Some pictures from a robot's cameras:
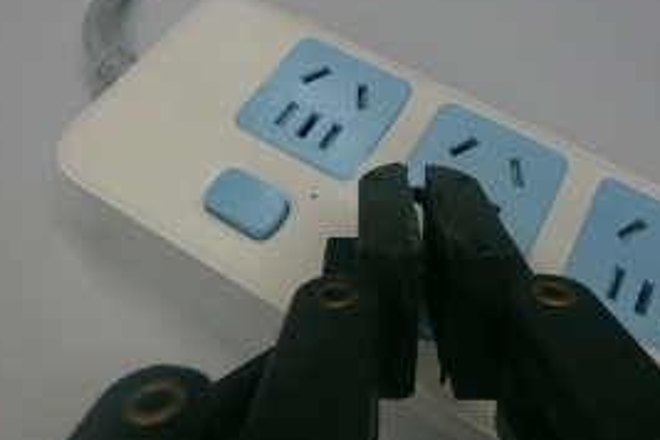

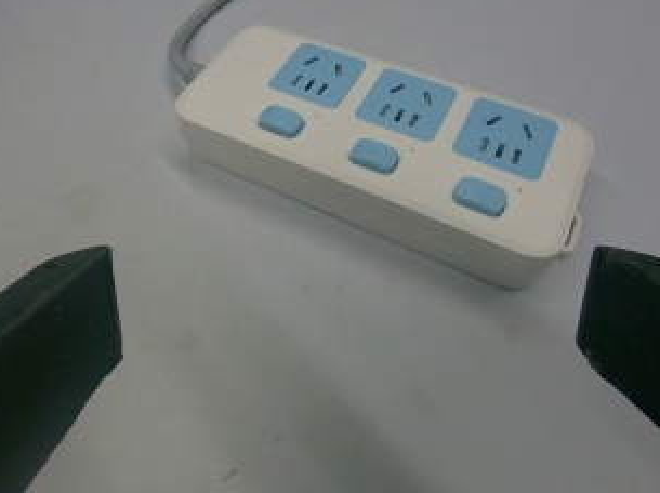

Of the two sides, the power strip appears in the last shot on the right.
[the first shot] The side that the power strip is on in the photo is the left.
